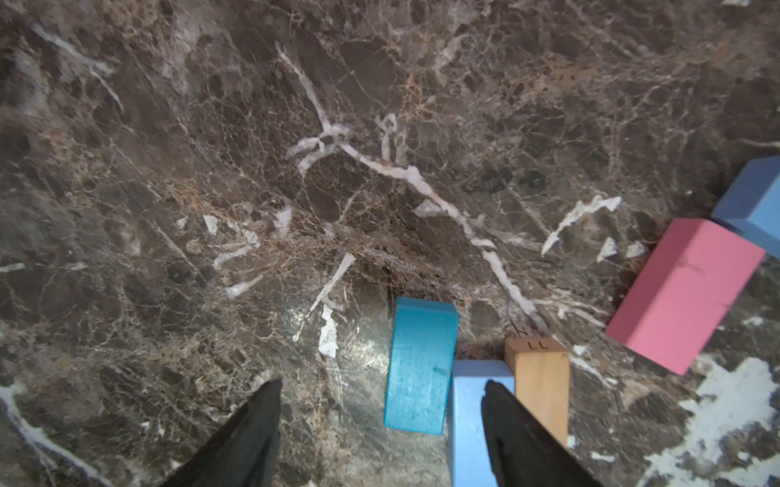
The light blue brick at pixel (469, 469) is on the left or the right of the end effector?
Right!
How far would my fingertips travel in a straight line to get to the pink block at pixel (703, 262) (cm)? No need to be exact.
About 14 centimetres.
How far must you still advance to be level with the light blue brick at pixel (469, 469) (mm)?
11 millimetres forward.
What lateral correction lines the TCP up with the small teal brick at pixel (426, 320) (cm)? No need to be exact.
2 centimetres to the right, roughly.
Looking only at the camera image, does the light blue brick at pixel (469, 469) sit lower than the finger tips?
Yes.
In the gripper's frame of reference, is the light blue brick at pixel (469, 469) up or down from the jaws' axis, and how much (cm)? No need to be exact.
The gripper should go 7 centimetres down.
